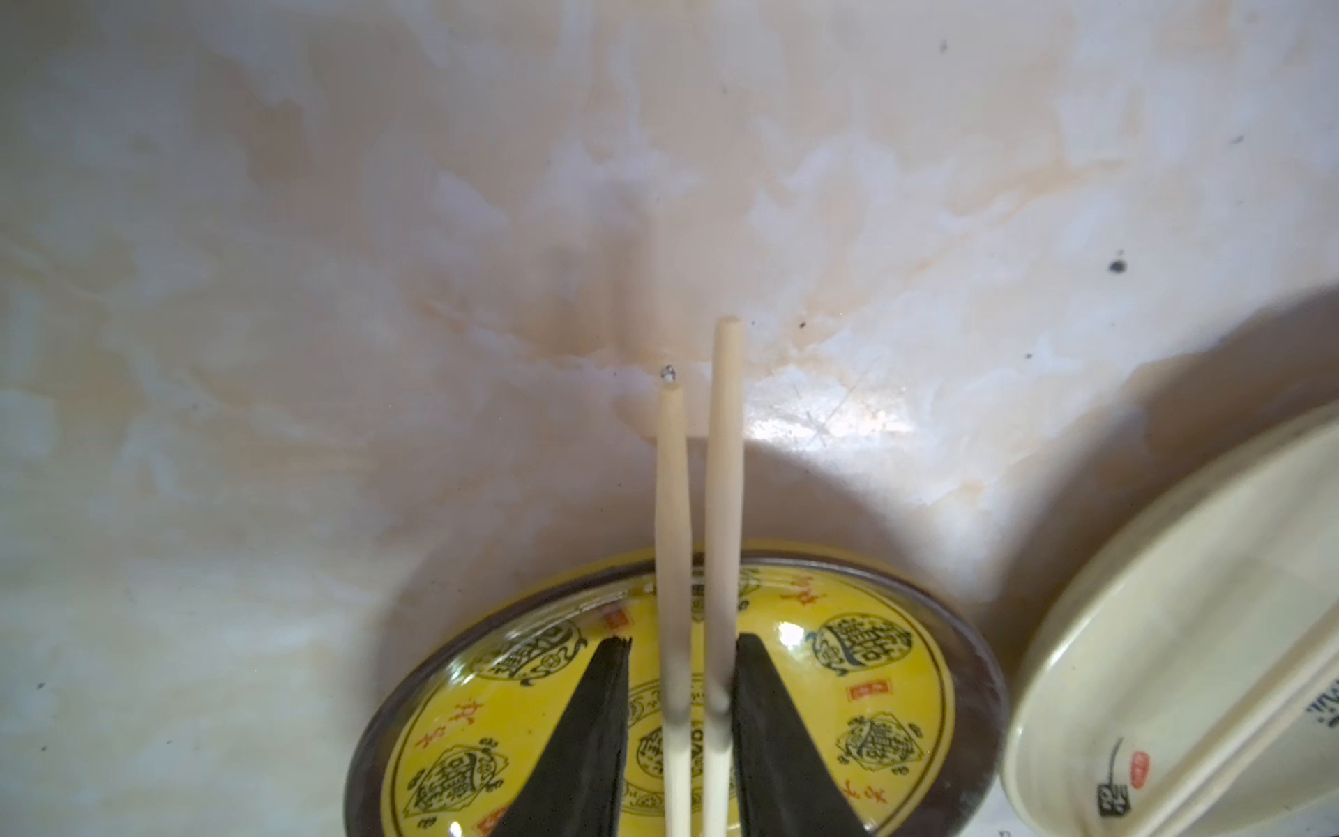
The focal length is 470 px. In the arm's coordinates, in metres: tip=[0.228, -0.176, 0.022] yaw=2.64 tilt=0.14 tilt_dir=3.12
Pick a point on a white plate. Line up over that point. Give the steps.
White plate: at (1211, 582)
Going straight down, the gripper lands at: (674, 662)
Gap right in the picture: about 0.141 m
Gap up in the picture: about -0.006 m (as if seen from straight overhead; perspective puts the point's pixel above the landing spot)
Picture right, in the arm's axes = (cos(yaw), sin(yaw)) = (cos(2.64), sin(2.64)) = (-0.877, 0.481)
Picture up, in the arm's axes = (-sin(yaw), cos(yaw)) = (-0.481, -0.877)
Move = gap right * picture right + gap up * picture up = 0.141 * (-0.877, 0.481) + (-0.006) * (-0.481, -0.877) = (-0.121, 0.073) m
Target = tip + move = (0.228, -0.176) + (-0.121, 0.073) = (0.107, -0.103) m
Length of the move = sqrt((-0.121)^2 + 0.073^2) = 0.141 m
Lined up already (within 0.02 m)? 0.141 >= 0.02, so no
